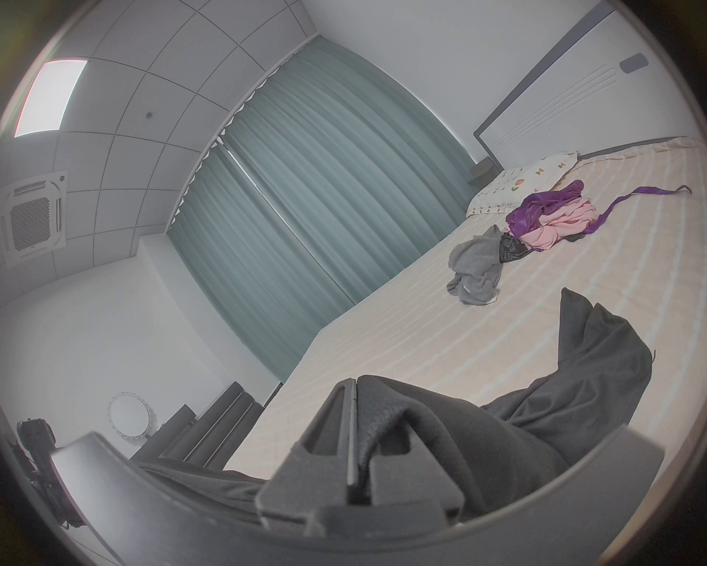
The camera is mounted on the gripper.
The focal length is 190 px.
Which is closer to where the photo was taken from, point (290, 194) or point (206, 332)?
point (290, 194)
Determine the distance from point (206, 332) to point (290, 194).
1.9 meters
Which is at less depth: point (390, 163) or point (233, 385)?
point (390, 163)
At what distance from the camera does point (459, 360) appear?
0.3 meters
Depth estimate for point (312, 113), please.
1.4 meters
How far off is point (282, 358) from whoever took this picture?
2.3 meters
